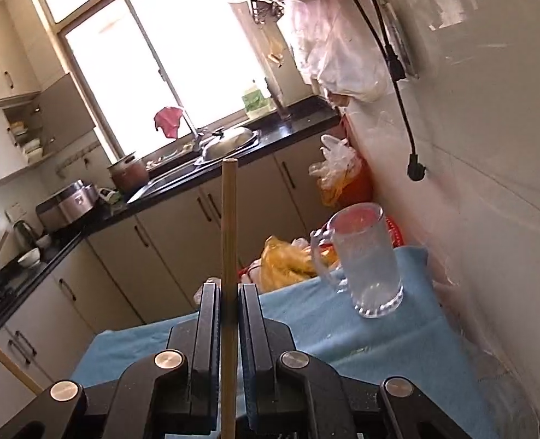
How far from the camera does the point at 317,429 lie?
0.195 feet

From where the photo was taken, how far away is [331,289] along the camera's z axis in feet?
1.862

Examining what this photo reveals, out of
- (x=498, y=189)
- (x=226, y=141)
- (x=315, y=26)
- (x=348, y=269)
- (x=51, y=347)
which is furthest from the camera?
(x=226, y=141)

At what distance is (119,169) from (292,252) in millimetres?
1339

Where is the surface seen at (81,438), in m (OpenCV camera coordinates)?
(-0.042, 0.053, 0.057)

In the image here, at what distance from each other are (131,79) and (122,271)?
1.221 m

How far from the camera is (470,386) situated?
0.984 ft

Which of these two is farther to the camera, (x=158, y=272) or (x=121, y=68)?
(x=121, y=68)

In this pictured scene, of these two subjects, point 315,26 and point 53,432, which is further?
point 315,26

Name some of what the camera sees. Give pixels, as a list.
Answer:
- ribbed glass mug [367, 266]

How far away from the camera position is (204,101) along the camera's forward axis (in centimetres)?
195.1

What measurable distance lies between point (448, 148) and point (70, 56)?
2.328 meters

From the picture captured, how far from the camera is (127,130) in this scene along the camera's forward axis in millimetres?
2042

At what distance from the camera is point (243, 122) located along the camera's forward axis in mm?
1971

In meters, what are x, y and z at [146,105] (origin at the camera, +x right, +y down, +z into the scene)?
(-0.786, -0.738, 1.981)

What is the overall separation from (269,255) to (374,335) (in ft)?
1.666

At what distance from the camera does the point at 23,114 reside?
5.816 ft

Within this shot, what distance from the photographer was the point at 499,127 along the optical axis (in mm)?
304
